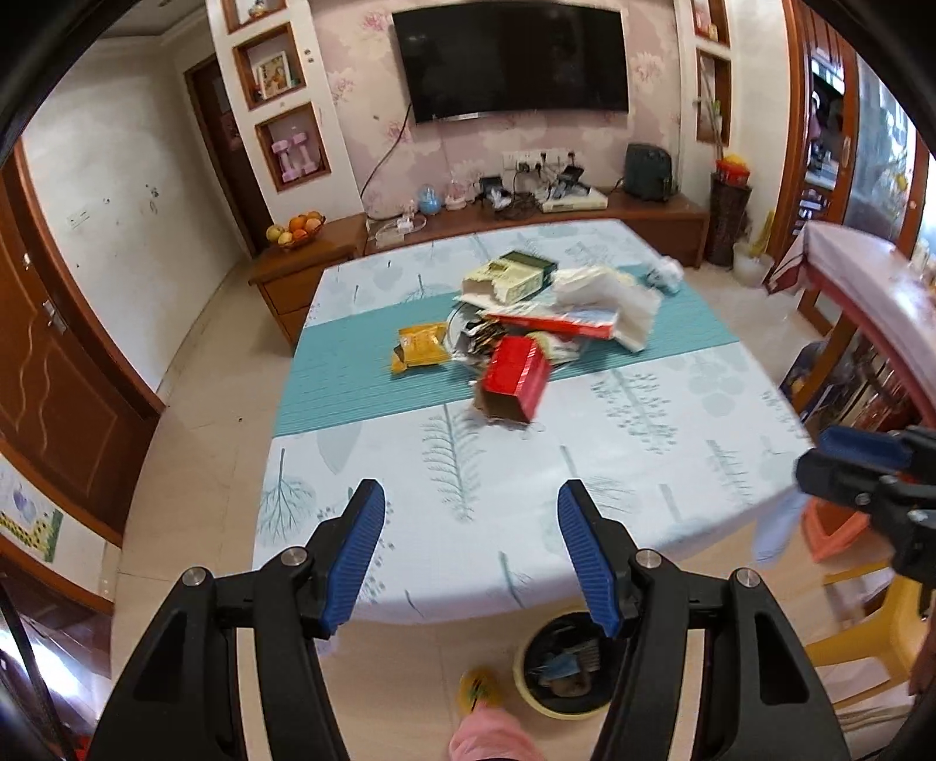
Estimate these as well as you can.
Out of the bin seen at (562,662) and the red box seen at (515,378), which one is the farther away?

the bin

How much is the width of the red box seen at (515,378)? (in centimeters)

6.7 centimeters

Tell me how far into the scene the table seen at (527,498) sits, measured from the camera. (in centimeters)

32.6 centimeters

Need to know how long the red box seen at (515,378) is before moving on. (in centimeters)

9.7 centimeters

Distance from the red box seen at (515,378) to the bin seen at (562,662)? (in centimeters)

68.8 centimeters

